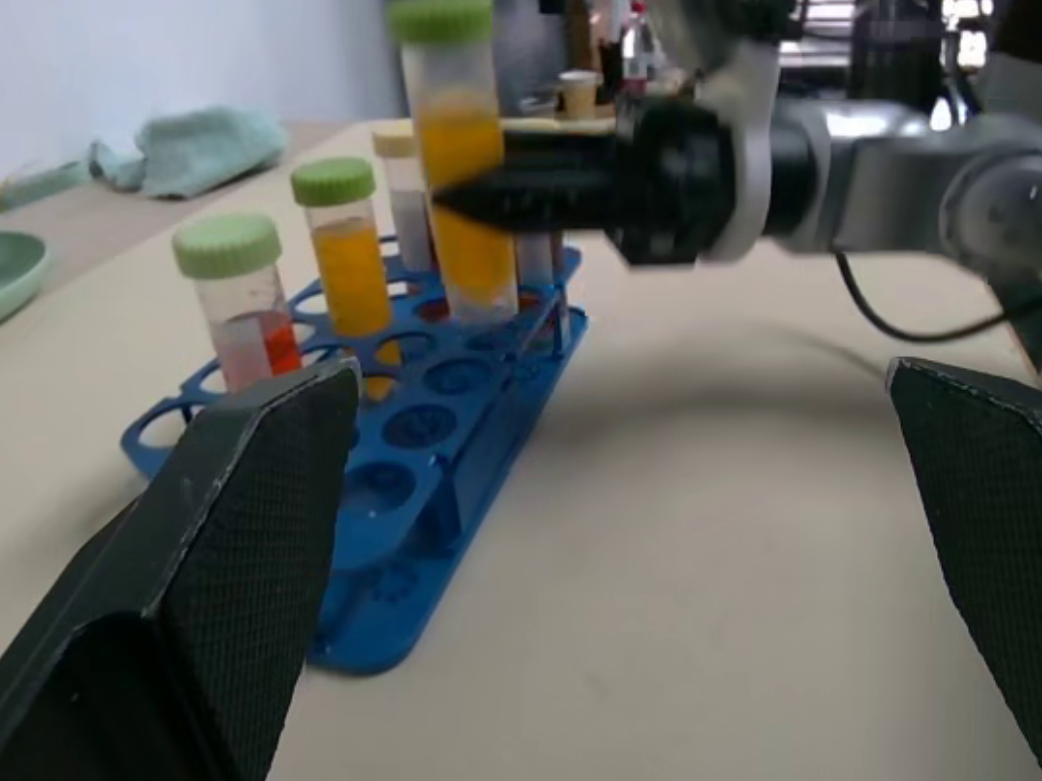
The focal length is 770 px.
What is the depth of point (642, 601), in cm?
25.9
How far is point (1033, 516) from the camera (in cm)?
7.2
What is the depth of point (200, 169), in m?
0.724
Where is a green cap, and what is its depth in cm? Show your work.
Pixel: (237, 243)
Edge pixels: (174, 255), (277, 237)
Span in pixels = sqrt((277 - 174)^2 + (255 - 237)^2) = 105 px
Physical span ≈ 3.4 cm
Depth = focal length * physical span / span in pixels = 770 * 3.4 / 105 = 24.9 cm
